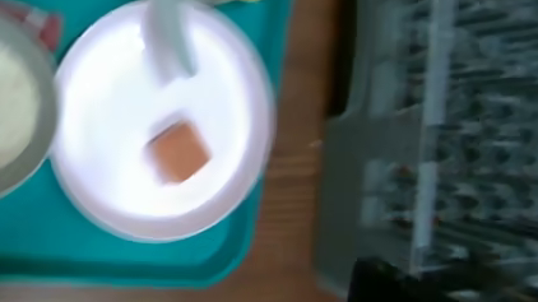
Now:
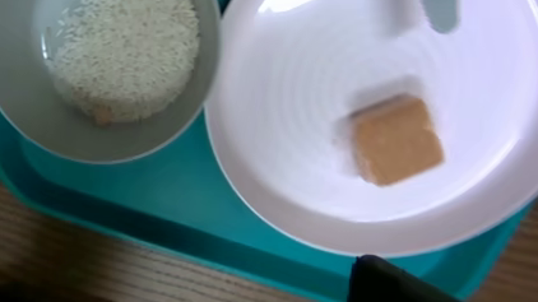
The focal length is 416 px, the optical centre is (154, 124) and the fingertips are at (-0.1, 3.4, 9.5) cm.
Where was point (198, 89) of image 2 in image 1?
[44, 136]
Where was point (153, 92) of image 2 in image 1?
[7, 145]
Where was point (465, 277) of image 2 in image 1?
[241, 239]
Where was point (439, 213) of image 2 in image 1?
[217, 196]
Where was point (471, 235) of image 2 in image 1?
[237, 204]
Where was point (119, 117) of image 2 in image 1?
out of view
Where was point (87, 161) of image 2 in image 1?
out of view
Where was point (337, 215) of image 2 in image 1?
[157, 215]
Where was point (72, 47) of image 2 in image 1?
out of view
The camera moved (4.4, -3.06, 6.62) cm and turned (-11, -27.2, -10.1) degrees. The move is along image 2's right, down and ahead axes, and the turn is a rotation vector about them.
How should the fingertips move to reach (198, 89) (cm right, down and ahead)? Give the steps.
In image 1: (44, 136)
Lens distortion: small
Corrected for the turn = (44, 136) rotated by (11, 27.2, 10.1) degrees = (252, 53)
Parallax in x = 252 − 198 = 54 px
Pixels from centre = 252 − 154 = 98 px
Depth = (focal length × move right − pixels from centre × move ahead) / parallax = (416 × 4.4 − 98 × 6.62) / 54 = (1830.4 − 648.76) / 54 = 1181.64 / 54 = 21.9 cm
Right of the camera = (x − centre x) × depth / focal length = (198 − 154) × 21.9 / 416 = 2.3 cm
Down from the camera = (y − centre y) × depth / focal length = (89 − 124) × 21.9 / 416 = -1.8 cm
Offset = (right, down, depth) − fingertips = (2.3, -1.8, 21.9) − (-0.1, 3.4, 9.5) = (2.4, -5.2, 12.4) cm
Between the fingers? no
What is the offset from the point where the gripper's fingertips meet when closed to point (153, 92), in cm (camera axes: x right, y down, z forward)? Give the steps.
In image 1: (7, 145)
Lens distortion: small
Corrected for the turn = (7, 145) rotated by (11, 27.2, 10.1) degrees = (215, 57)
Parallax in x = 215 − 153 = 62 px
Pixels from centre = 215 − 154 = 61 px
Depth = (focal length × move right − pixels from centre × move ahead) / parallax = (416 × 4.4 − 61 × 6.62) / 62 = (1830.4 − 403.82) / 62 = 1426.58 / 62 = 23.0 cm
Right of the camera = (x − centre x) × depth / focal length = (153 − 154) × 23.0 / 416 = -0.1 cm
Down from the camera = (y − centre y) × depth / focal length = (92 − 124) × 23.0 / 416 = -1.8 cm
Offset = (right, down, depth) − fingertips = (-0.1, -1.8, 23.0) − (-0.1, 3.4, 9.5) = (0.0, -5.2, 13.5) cm
Between the fingers? no
